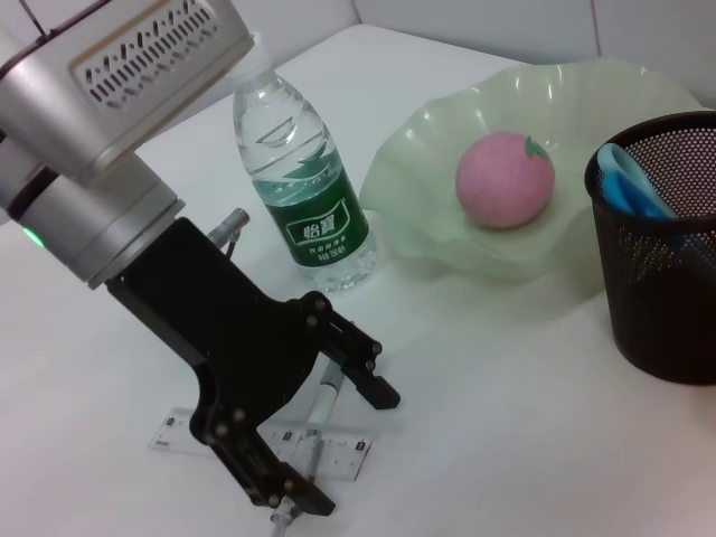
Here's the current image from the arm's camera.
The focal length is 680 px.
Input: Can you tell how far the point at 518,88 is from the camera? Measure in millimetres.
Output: roughly 513 mm
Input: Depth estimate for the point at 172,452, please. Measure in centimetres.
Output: roughly 41.1 cm
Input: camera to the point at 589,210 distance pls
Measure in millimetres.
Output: roughly 356 mm
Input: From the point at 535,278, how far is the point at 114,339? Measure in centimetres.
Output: roughly 32.0 cm
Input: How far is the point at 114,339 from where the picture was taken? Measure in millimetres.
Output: roughly 526 mm
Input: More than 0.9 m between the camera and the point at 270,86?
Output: no
